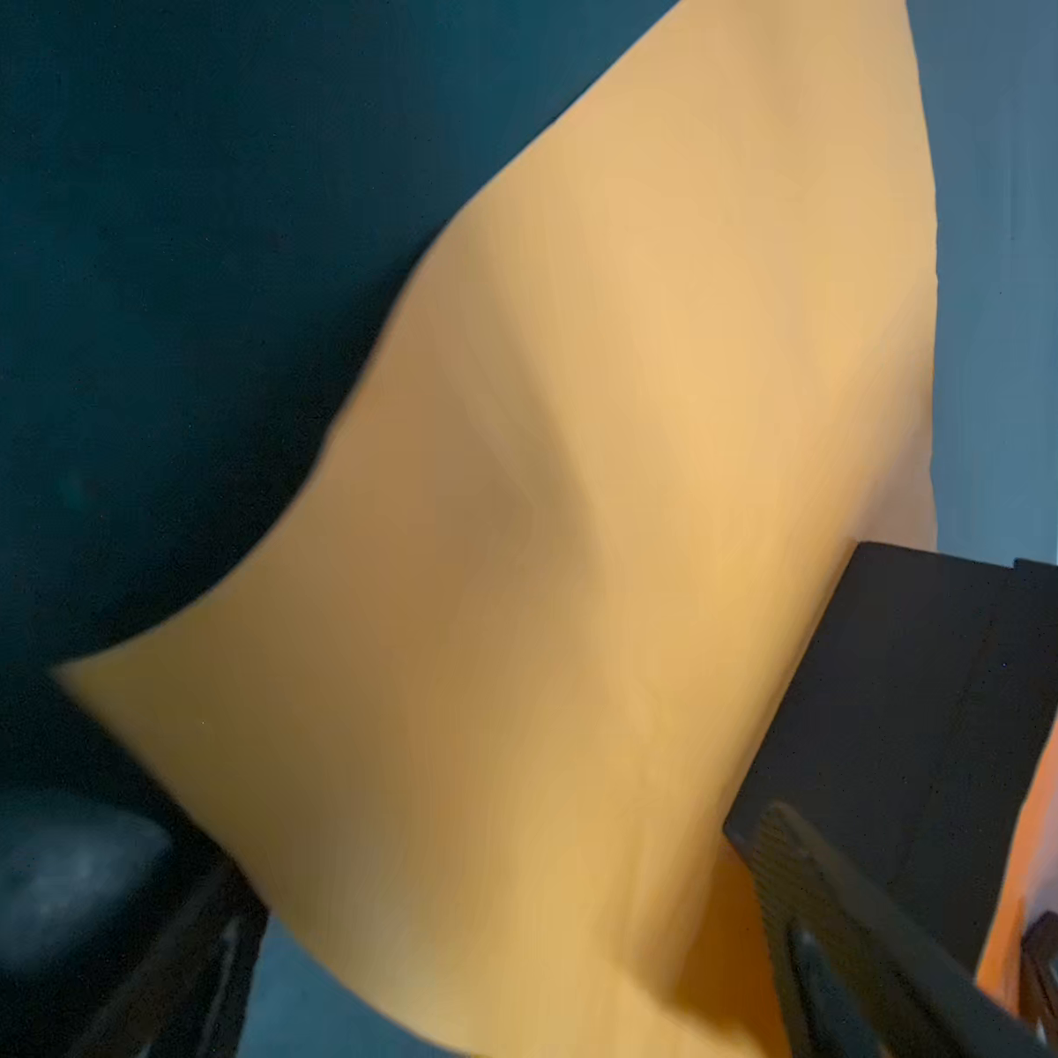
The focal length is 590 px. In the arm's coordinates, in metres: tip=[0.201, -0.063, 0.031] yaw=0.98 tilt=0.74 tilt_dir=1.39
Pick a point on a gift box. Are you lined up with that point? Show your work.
Gift box: at (927, 716)
Spot straight below the gripper: (434, 778)
Gap right in the image: about 0.168 m
Gap up in the image: about -0.031 m (as if seen from straight overhead; perspective puts the point's pixel above the landing spot)
Image right, in the arm's axes = (cos(yaw), sin(yaw)) = (cos(0.98), sin(0.98)) = (0.557, 0.830)
Image up, in the arm's axes = (-sin(yaw), cos(yaw)) = (-0.830, 0.557)
Move = gap right * image right + gap up * image up = 0.168 * (0.557, 0.830) + (-0.031) * (-0.830, 0.557) = (0.119, 0.122) m
New position = tip + move = (0.201, -0.063) + (0.119, 0.122) = (0.320, 0.059) m
Length of the move = sqrt(0.119^2 + 0.122^2) = 0.170 m
Lined up (within 0.02 m)? 0.170 >= 0.02, so no
